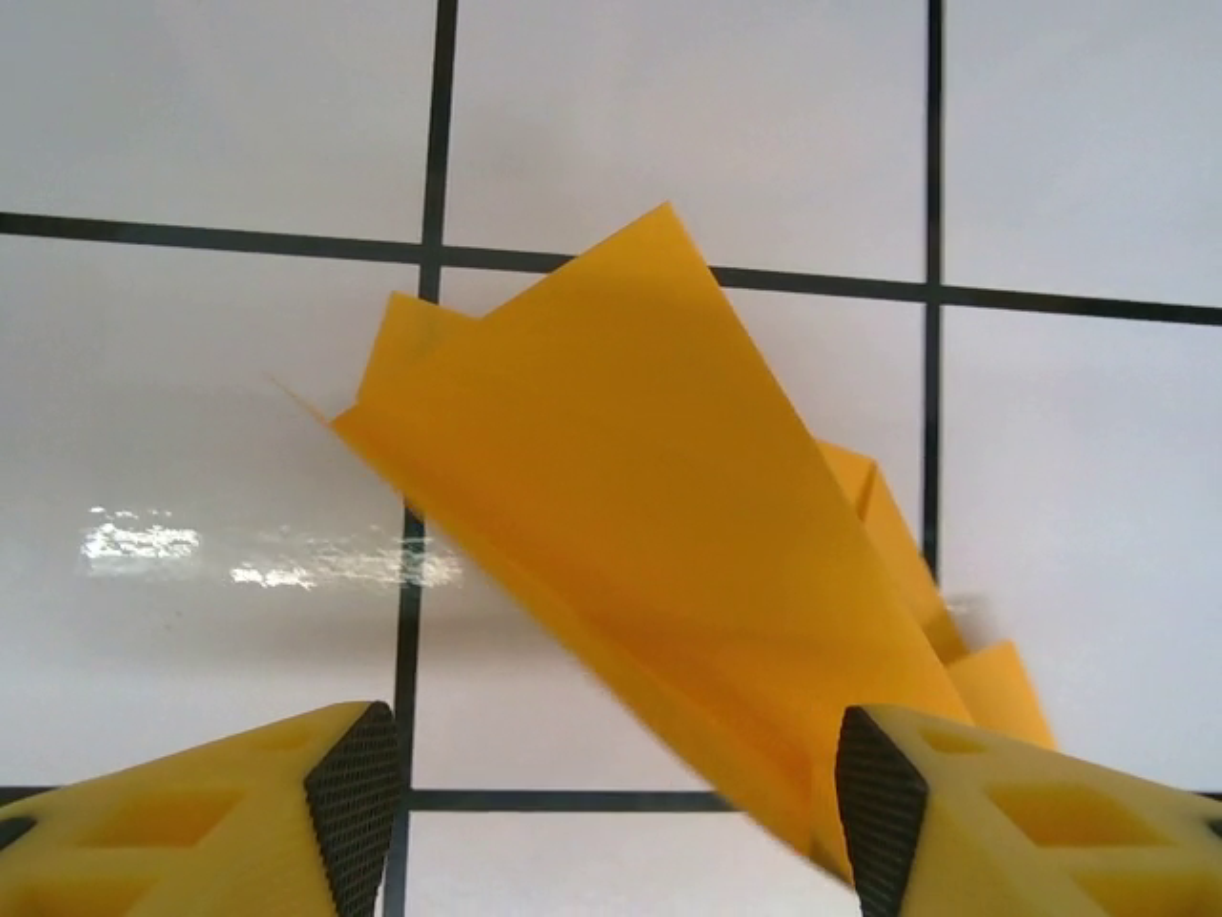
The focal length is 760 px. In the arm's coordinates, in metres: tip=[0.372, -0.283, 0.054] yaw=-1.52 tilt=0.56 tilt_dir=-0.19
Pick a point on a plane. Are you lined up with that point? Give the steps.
Plane: pixel (631, 516)
Spot straight below the gripper: (580, 667)
Error right in the picture: about 0.009 m
Error up in the picture: about 0.028 m
Picture right, in the arm's axes = (cos(yaw), sin(yaw)) = (cos(-1.52), sin(-1.52)) = (0.051, -0.999)
Picture up, in the arm's axes = (-sin(yaw), cos(yaw)) = (0.999, 0.051)
Move = error right * picture right + error up * picture up = 0.009 * (0.051, -0.999) + 0.028 * (0.999, 0.051) = (0.028, -0.008) m
Target = tip + move = (0.372, -0.283) + (0.028, -0.008) = (0.400, -0.291) m
Distance to move = sqrt(0.028^2 + (-0.008)^2) = 0.029 m
Lined up (within 0.02 m)? 0.029 >= 0.02, so no
